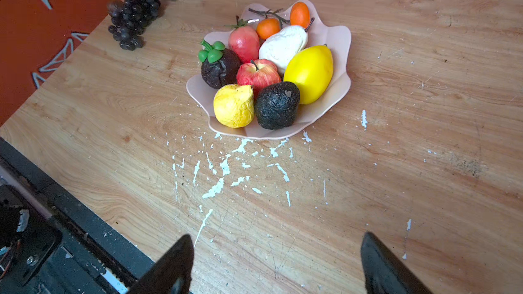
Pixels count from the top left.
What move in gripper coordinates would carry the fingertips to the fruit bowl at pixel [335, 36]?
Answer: You'd move 94 mm to the right, 55 mm up and 282 mm forward.
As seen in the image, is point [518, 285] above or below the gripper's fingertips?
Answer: In the image, point [518, 285] is below the gripper's fingertips.
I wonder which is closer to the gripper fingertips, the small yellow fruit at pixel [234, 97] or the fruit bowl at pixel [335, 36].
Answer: It would be the small yellow fruit.
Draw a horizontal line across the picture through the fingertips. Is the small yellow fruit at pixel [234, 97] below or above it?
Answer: The small yellow fruit at pixel [234, 97] appears above the fingertips in the picture.
